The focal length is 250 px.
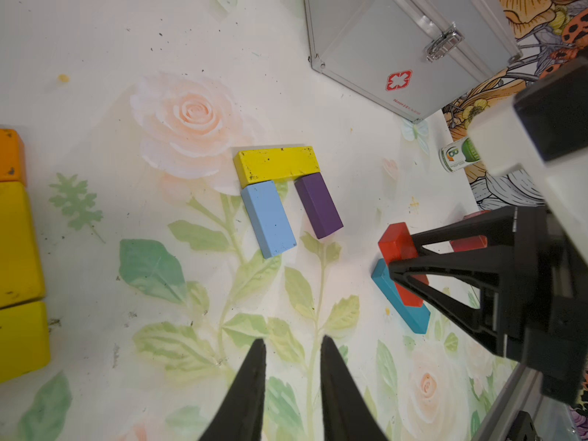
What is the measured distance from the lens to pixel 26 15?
16.7 centimetres

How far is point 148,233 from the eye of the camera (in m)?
0.174

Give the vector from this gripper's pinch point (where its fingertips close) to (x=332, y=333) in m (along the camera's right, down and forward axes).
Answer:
(0.035, 0.052, 0.140)

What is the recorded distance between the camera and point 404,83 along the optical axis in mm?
365

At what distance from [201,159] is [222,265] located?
0.086 meters

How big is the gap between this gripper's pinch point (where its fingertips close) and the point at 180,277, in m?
0.116

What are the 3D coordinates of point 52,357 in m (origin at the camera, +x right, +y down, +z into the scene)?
(-0.129, 0.068, 0.134)

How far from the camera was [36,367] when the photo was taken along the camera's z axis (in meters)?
0.120

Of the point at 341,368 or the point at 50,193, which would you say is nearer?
the point at 341,368

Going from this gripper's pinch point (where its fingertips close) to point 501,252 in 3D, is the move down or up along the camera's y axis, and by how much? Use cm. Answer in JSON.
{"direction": "up", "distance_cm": 3.0}

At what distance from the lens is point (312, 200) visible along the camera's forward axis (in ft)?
0.820

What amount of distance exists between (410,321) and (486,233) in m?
0.152

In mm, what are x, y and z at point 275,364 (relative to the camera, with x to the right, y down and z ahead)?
(-15, 106, 199)

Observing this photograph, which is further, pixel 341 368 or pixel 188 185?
pixel 188 185

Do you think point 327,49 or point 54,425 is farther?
point 327,49

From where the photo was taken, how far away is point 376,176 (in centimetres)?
34.9

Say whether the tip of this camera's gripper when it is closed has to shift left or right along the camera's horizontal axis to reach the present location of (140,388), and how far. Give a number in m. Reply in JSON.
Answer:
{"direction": "left", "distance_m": 0.092}

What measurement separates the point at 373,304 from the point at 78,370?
0.249 meters

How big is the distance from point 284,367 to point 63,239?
0.568ft

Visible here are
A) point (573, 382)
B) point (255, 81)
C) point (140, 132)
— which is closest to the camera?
point (573, 382)

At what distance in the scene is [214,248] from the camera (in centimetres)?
19.6

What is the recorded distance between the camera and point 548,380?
0.136 m

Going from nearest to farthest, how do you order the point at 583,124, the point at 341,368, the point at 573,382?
the point at 341,368 → the point at 583,124 → the point at 573,382

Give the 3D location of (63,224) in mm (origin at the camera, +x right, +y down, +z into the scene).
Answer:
(-139, 2, 150)

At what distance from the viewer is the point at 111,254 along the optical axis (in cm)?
15.9

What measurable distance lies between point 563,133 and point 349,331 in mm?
208

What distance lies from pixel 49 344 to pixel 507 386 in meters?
0.568
